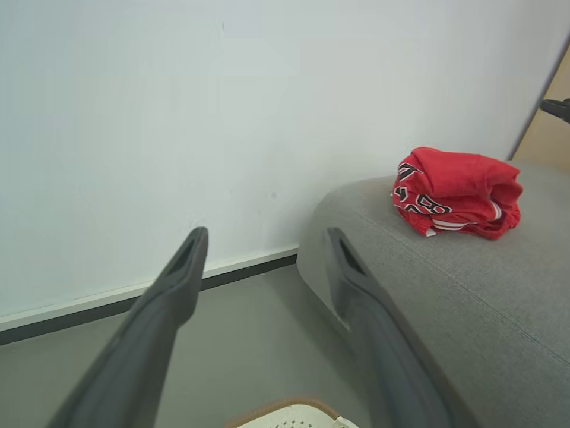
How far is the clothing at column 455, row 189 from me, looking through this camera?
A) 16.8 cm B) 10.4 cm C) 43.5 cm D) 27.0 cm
C
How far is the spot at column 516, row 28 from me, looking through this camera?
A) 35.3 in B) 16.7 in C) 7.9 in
A
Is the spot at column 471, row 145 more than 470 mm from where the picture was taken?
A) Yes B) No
A
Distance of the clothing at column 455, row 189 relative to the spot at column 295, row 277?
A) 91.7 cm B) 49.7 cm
B
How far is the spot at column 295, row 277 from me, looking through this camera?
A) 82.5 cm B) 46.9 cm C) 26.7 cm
A
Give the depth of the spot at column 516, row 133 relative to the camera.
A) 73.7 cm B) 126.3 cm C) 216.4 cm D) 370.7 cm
B
